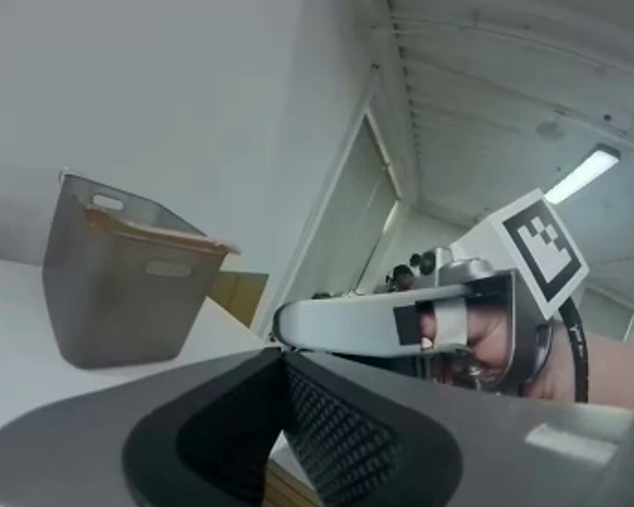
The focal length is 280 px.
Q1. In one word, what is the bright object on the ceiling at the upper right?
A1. light

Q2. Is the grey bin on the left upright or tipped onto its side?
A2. Upright

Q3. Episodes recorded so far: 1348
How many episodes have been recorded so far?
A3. 1348 episodes

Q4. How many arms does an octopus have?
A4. Eight arms

Q5. How distant is the container seen at (x=125, y=274) from the point at (x=489, y=250) (millimeters)? No need to be exact. Number only.
A5. 403

Q6. Tell me the distance from the viewpoint to the container seen at (x=125, y=274). Give it in millimeters. No need to be exact. Number only.
A6. 328

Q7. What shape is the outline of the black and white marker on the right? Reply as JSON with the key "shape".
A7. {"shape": "square"}

Q8. Would you say the point at (x=489, y=250) lies more than 200 mm from where the camera is?
A8. No.

